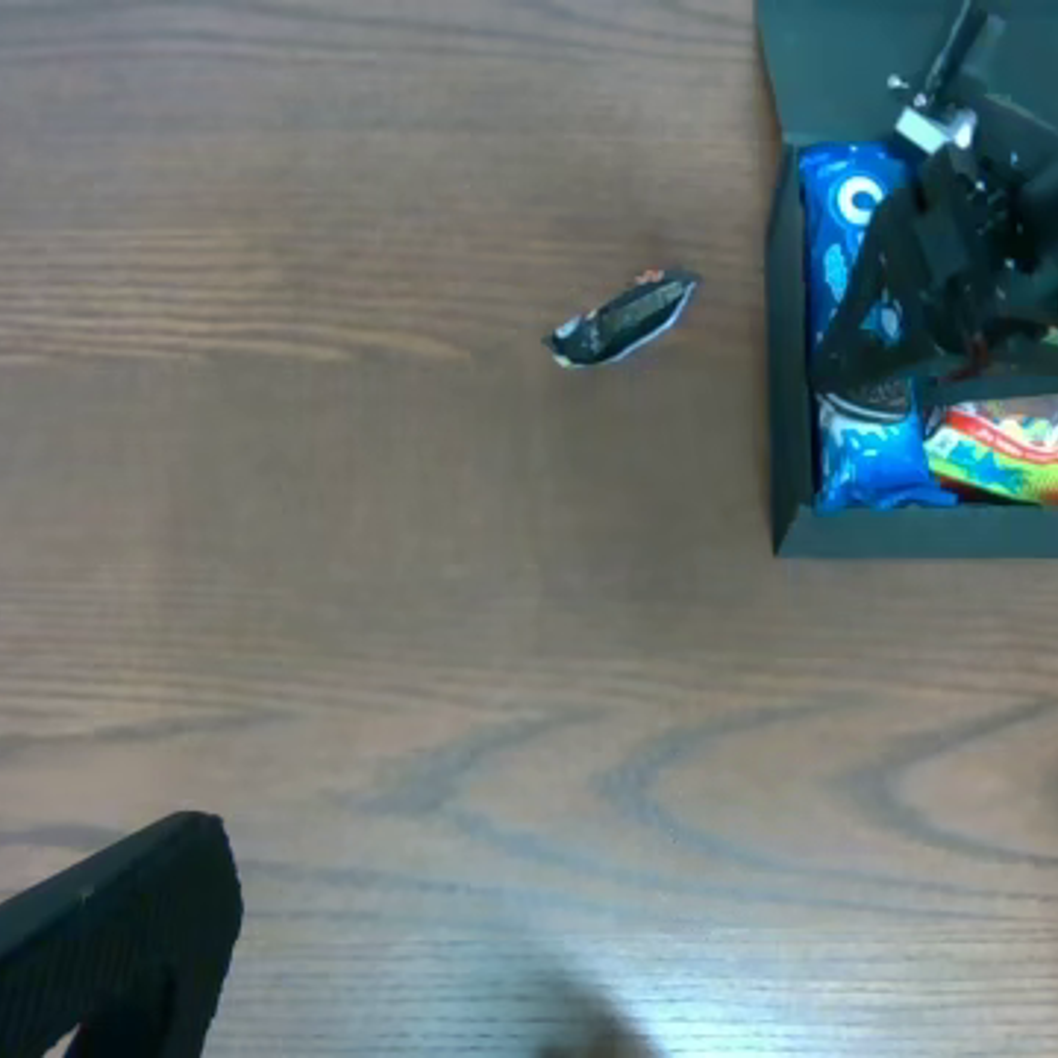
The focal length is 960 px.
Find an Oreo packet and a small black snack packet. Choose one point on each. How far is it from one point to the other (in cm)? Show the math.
Oreo packet: at (877, 474), depth ≈ 38.6 cm
Small black snack packet: at (603, 336), depth ≈ 47.7 cm
Gap in the image plane ≈ 13.8 cm
Depth gap = 47.7 − 38.6 = 9.1 cm
Total distance = √(gap in the image plane² + depth gap²) = √(13.8² + 9.1²) = 16.5 cm
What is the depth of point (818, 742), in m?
0.439
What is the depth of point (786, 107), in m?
0.528
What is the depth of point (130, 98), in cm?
53.4
